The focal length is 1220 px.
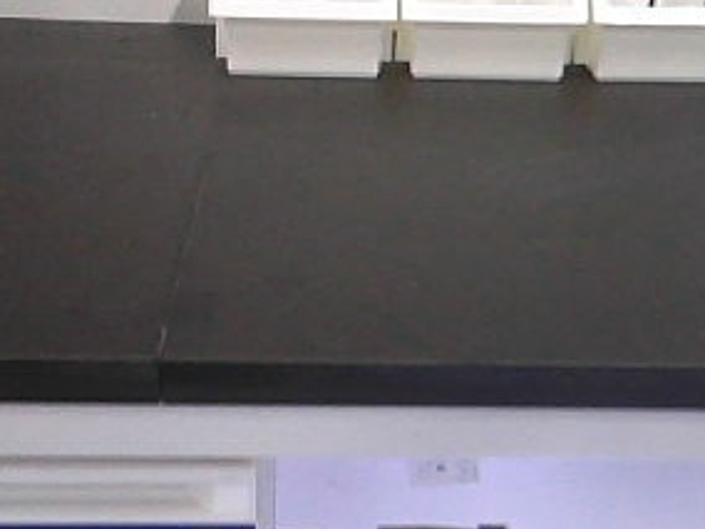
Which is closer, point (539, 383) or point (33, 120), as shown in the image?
point (539, 383)

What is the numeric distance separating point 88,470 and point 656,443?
0.275m

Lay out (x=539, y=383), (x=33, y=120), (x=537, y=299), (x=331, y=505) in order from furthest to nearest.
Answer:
(x=331, y=505), (x=33, y=120), (x=537, y=299), (x=539, y=383)

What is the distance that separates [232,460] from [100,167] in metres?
0.272

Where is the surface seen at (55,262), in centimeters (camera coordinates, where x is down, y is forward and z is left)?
(-0.1, 65.3, 15.8)

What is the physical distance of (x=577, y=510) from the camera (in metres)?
1.037

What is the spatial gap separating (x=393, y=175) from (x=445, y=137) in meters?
0.092

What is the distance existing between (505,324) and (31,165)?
1.175 feet

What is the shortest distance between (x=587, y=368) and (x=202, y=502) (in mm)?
201

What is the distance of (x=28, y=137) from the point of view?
849 mm

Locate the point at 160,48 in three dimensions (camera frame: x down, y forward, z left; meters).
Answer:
(-0.194, 1.112, 0.173)

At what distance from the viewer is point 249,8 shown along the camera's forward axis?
3.279 ft

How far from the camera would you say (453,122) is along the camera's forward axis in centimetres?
91.4

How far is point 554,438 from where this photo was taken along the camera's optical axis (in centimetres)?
58.0

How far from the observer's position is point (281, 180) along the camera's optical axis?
784 mm

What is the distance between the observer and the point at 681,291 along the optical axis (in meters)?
0.637

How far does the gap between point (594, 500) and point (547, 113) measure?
13.07 inches

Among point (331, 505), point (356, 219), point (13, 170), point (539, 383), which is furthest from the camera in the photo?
point (331, 505)

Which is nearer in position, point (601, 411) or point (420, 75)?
point (601, 411)

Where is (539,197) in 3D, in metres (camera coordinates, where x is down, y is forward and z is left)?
(-0.042, 0.768, -0.117)

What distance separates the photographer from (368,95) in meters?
0.983

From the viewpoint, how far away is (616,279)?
65.2cm

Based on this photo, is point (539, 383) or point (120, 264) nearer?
point (539, 383)
